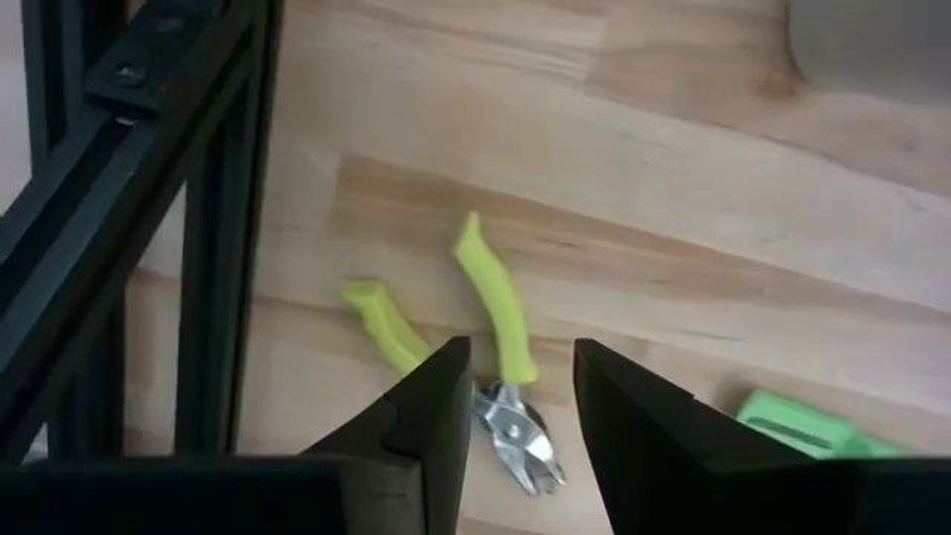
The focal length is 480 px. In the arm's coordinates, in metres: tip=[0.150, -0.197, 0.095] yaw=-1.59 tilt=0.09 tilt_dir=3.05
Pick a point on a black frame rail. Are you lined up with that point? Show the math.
Black frame rail: pixel (210, 223)
Going straight down, the gripper lands at: (506, 217)
Offset right in the image ≈ -0.115 m
Offset up in the image ≈ 0.002 m
Image right, in the arm's axes = (cos(yaw), sin(yaw)) = (cos(-1.59), sin(-1.59)) = (-0.019, -1.000)
Image up, in the arm's axes = (-sin(yaw), cos(yaw)) = (1.000, -0.019)
Move = offset right × image right + offset up × image up = -0.115 × (-0.019, -1.000) + 0.002 × (1.000, -0.019) = (0.004, 0.115) m
Target = tip + move = (0.150, -0.197) + (0.004, 0.115) = (0.154, -0.082) m
Length of the move = √(0.004² + 0.115²) = 0.115 m
Lined up (within 0.02 m)? 0.115 ≥ 0.02, so no
